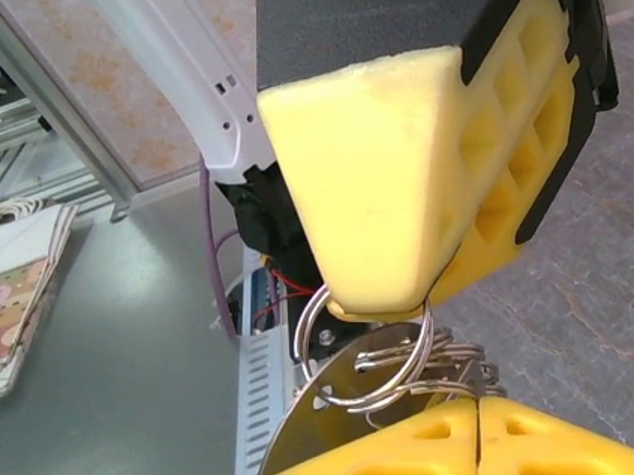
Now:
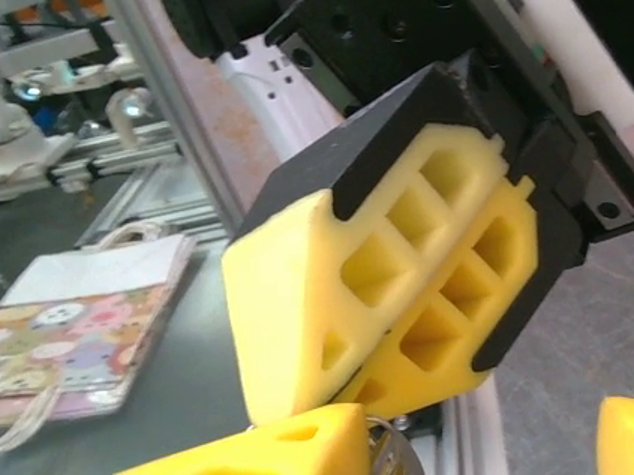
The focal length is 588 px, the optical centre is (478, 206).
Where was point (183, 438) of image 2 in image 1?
[90, 406]
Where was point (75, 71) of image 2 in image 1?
out of view
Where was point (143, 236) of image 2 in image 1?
[13, 215]
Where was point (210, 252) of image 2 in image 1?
[97, 219]
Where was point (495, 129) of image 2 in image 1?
moved
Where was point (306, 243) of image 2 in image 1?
moved
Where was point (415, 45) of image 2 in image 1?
moved
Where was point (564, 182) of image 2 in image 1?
moved
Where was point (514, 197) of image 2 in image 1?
moved
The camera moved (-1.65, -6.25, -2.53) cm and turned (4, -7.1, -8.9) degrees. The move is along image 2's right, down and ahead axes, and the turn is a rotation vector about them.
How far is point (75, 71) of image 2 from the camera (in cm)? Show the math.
Same point in image 1: out of view, so can't triangulate
Depth ≈ 108.8 cm
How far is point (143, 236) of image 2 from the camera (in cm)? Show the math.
Same point in image 1: (13, 215)
Lens distortion: small
Corrected for the turn = (13, 215) rotated by (-4, 7.1, 8.9) degrees = (122, 193)
Shift in y = 193 - 236 = -43 px
Pixels from centre = 193 - 206 = -13 px
Depth = (focal length * move down - pixels from centre * move ahead) / shift = (588 * (-6.25) - (-13) * (-2.53)) / (-43) = (-3675 - 32.89) / (-43) = -3707.89 / (-43) = 86.2 cm
